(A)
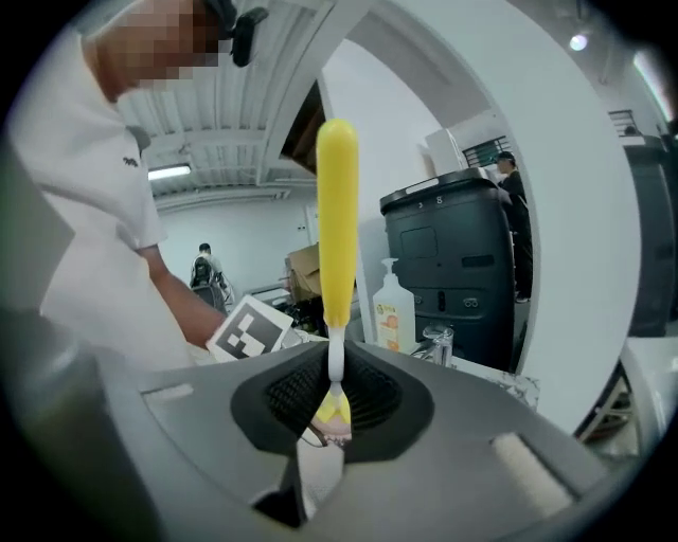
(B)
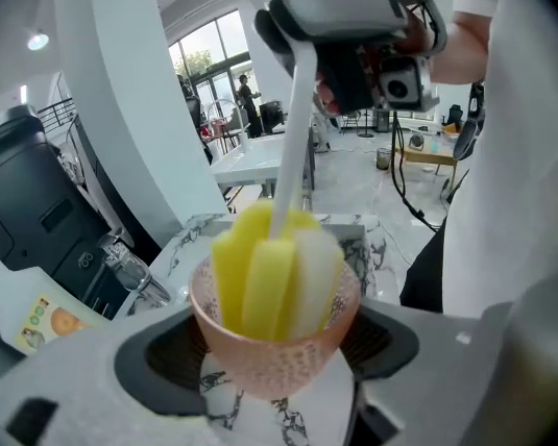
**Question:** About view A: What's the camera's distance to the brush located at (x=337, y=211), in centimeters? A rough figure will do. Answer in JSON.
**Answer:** {"value_cm": 7}

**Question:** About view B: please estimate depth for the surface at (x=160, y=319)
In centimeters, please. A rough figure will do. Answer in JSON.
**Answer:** {"value_cm": 6}

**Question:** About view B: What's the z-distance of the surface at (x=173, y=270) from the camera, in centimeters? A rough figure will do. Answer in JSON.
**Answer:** {"value_cm": 31}

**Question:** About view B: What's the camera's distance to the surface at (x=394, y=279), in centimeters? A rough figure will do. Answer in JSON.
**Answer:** {"value_cm": 19}

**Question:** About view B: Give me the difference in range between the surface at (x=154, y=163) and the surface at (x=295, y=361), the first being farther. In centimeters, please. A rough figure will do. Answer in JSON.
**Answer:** {"value_cm": 22}

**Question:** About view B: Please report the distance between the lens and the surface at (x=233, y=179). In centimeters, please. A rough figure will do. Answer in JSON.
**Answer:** {"value_cm": 67}

